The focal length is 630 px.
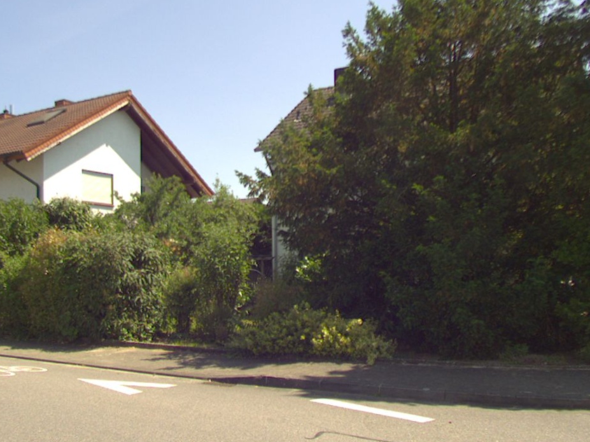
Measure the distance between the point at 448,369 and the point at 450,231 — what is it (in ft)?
7.27

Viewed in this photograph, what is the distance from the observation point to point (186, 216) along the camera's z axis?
2409 centimetres

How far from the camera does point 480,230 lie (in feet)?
33.1

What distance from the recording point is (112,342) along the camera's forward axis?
484 inches

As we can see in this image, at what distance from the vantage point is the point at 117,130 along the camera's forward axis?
83.0 feet

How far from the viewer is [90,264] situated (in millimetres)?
12475

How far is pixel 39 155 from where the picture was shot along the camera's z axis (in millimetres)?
20971

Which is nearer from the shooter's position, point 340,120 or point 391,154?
point 391,154

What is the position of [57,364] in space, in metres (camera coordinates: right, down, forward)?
(-4.14, 2.42, 10.57)

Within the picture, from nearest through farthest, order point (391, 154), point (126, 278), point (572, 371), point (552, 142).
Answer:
point (572, 371) < point (552, 142) < point (126, 278) < point (391, 154)

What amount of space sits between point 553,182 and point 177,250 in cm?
1413

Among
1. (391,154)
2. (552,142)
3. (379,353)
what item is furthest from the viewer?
(391,154)

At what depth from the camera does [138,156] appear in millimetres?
26305

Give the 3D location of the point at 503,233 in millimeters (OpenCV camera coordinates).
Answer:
(3346, 215, 10836)

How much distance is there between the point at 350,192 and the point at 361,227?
1.53m

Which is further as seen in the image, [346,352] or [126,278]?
[126,278]

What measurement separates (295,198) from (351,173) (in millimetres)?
1132

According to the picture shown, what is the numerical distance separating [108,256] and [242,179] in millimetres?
3184

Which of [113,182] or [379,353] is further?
[113,182]

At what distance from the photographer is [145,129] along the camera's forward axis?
26589mm

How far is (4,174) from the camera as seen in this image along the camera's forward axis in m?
22.7

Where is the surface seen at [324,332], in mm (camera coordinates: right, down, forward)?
(460, 1747, 10274)

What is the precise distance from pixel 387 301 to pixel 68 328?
6454 millimetres
